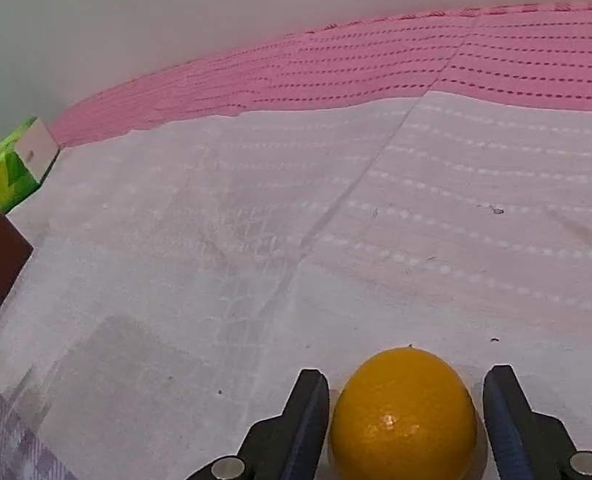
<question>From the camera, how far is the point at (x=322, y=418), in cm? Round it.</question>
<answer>11 cm</answer>
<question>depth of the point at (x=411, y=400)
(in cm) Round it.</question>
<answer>9 cm</answer>
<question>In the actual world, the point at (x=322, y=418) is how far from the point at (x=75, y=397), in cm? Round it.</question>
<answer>15 cm</answer>
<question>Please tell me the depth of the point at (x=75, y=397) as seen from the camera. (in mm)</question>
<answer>193 mm</answer>
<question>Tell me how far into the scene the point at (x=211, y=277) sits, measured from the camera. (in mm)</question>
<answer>203 mm</answer>
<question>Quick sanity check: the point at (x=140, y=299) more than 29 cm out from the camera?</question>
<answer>Nope</answer>
